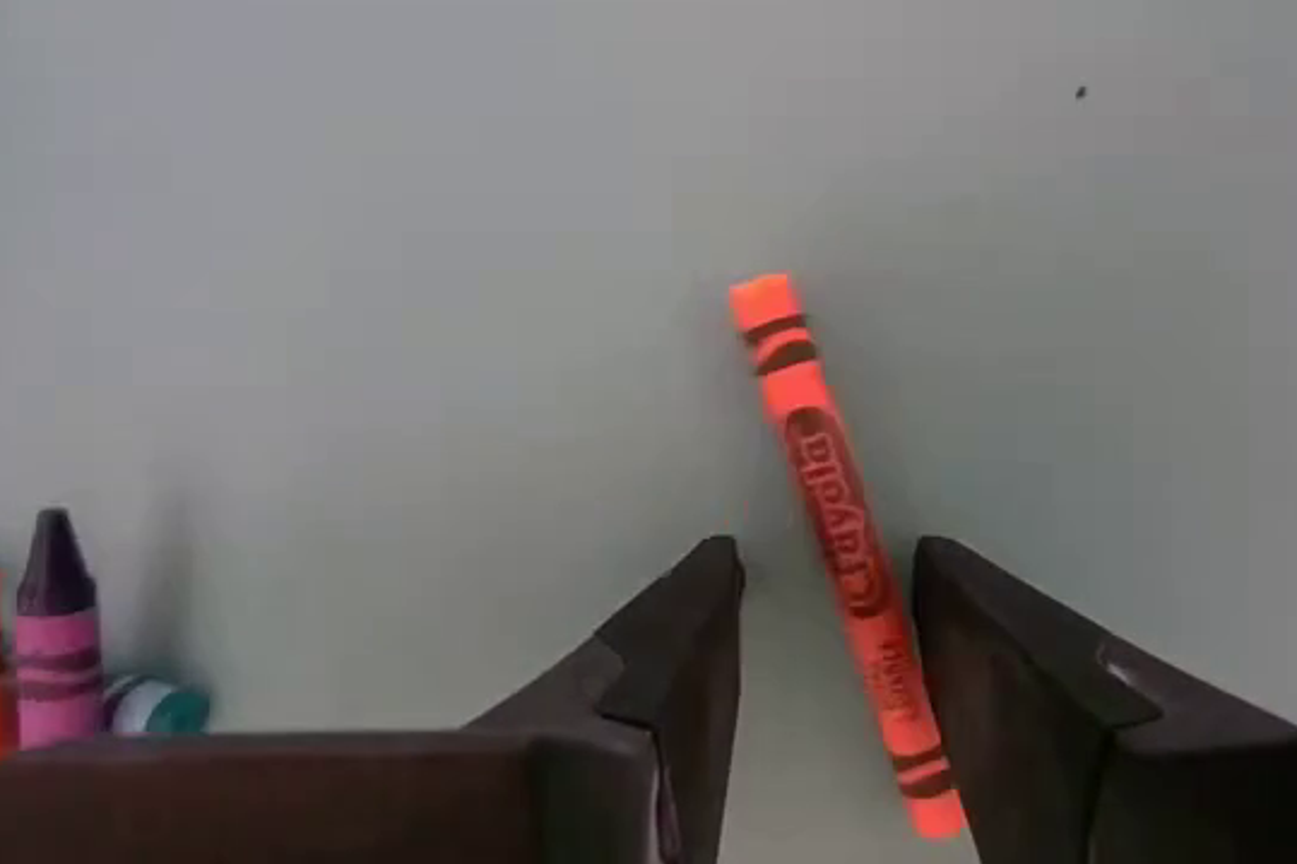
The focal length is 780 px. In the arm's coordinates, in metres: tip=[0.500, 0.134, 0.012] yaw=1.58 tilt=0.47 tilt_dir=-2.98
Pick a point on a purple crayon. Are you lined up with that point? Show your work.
Purple crayon: at (56, 631)
Spot straight below the gripper: (827, 577)
Error right in the image ≈ -0.100 m
Error up in the image ≈ -0.006 m
Image right, in the arm's axes = (cos(yaw), sin(yaw)) = (cos(1.58), sin(1.58)) = (-0.009, 1.000)
Image up, in the arm's axes = (-sin(yaw), cos(yaw)) = (-1.000, -0.009)
Move = error right * image right + error up * image up = -0.100 * (-0.009, 1.000) + (-0.006) * (-1.000, -0.009) = (0.007, -0.100) m
Target = tip + move = (0.500, 0.134) + (0.007, -0.100) = (0.507, 0.034) m
Distance to move = sqrt(0.007^2 + (-0.100)^2) = 0.100 m
Lined up (within 0.02 m)? 0.100 >= 0.02, so no
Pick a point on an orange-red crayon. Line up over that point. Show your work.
Orange-red crayon: at (838, 530)
Spot straight below the gripper: (827, 577)
Error right in the image ≈ 0.001 m
Error up in the image ≈ 0.007 m
Image right, in the arm's axes = (cos(yaw), sin(yaw)) = (cos(1.58), sin(1.58)) = (-0.009, 1.000)
Image up, in the arm's axes = (-sin(yaw), cos(yaw)) = (-1.000, -0.009)
Move = error right * image right + error up * image up = 0.001 * (-0.009, 1.000) + 0.007 * (-1.000, -0.009) = (-0.007, 0.001) m
Target = tip + move = (0.500, 0.134) + (-0.007, 0.001) = (0.493, 0.135) m
Distance to move = sqrt((-0.007)^2 + 0.001^2) = 0.007 m
Lined up to begin with (within 0.02 m)? 0.007 < 0.02, so yes
